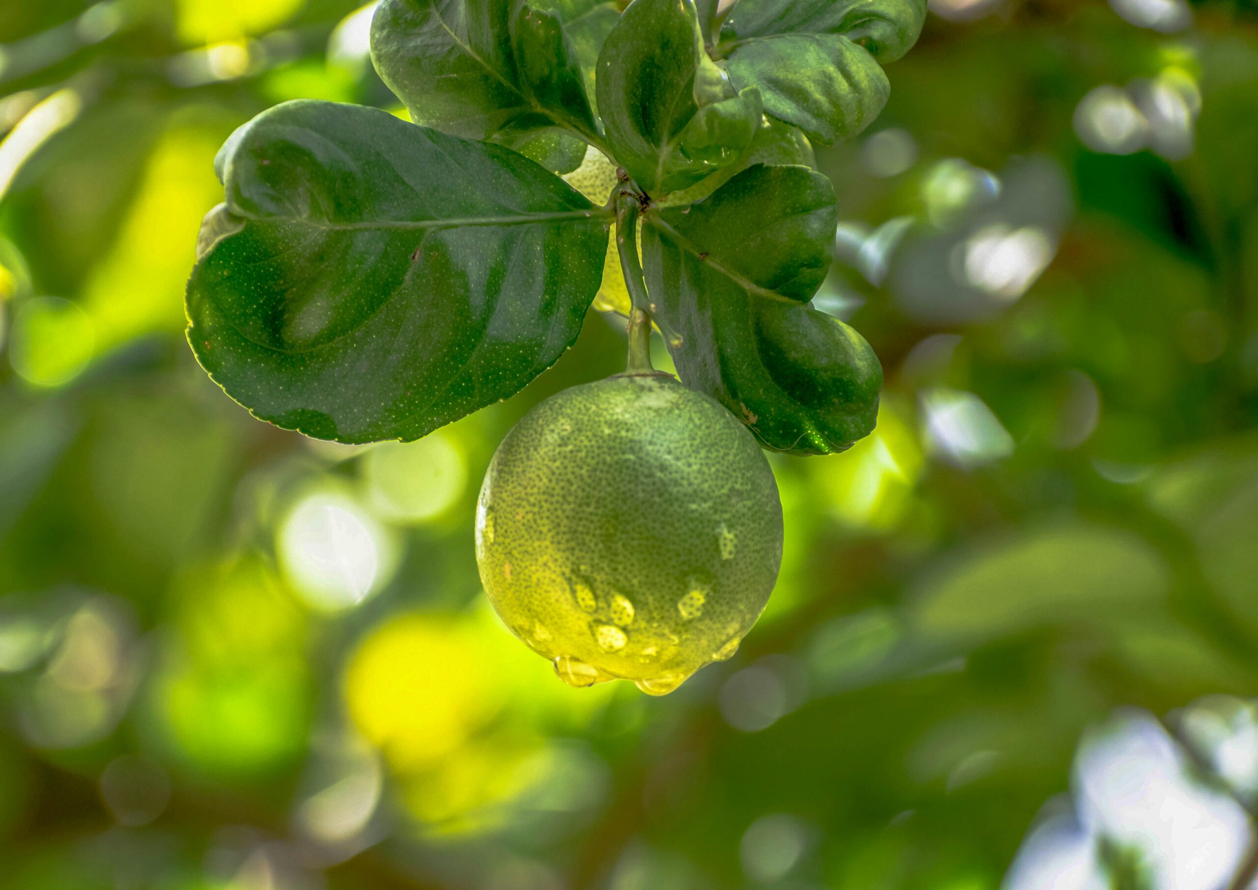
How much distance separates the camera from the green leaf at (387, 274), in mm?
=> ~263 millimeters.
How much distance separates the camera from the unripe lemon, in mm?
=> ~265 millimeters.
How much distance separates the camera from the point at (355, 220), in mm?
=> ~259 millimeters.
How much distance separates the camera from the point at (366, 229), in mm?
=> ~261 millimeters.
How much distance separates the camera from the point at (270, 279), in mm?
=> ~259 millimeters.
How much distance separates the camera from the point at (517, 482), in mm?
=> ~274 millimeters.
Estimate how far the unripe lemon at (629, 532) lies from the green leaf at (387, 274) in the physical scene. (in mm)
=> ~56 millimeters.
